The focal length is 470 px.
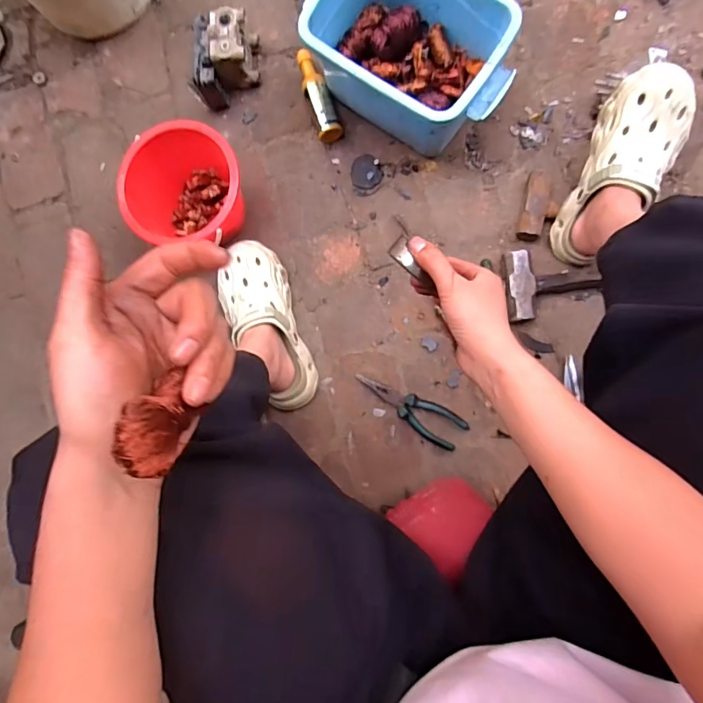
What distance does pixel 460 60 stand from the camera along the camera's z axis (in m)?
0.699

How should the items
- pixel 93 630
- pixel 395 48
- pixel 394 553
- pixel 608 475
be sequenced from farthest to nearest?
pixel 395 48, pixel 394 553, pixel 608 475, pixel 93 630

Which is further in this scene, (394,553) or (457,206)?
(457,206)

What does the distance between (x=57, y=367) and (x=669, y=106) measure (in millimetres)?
698

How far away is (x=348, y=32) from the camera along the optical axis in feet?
2.243

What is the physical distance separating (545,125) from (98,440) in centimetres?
77.2

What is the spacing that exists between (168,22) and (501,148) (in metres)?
0.597

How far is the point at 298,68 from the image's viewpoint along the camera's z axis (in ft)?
2.538

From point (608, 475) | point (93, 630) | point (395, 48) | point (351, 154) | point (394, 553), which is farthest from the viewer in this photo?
point (351, 154)

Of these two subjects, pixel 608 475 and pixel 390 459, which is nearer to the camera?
pixel 608 475

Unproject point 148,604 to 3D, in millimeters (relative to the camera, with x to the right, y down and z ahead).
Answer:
(-120, 149, 276)

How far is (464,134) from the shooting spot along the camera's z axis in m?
0.746

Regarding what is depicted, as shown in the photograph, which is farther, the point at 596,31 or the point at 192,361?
the point at 596,31

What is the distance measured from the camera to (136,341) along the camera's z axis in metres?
0.248

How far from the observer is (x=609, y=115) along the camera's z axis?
60.6cm

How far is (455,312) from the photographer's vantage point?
389 mm

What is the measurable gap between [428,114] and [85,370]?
55.6 cm

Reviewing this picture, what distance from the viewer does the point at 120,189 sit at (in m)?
0.678

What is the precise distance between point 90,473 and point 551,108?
0.798 m

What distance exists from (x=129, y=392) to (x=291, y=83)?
711mm

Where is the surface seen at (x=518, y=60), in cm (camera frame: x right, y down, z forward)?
(26.2, -45.6, 73.5)

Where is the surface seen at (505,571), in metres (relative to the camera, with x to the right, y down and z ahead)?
(0.148, 0.211, 0.450)

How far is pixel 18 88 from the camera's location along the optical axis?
808 millimetres
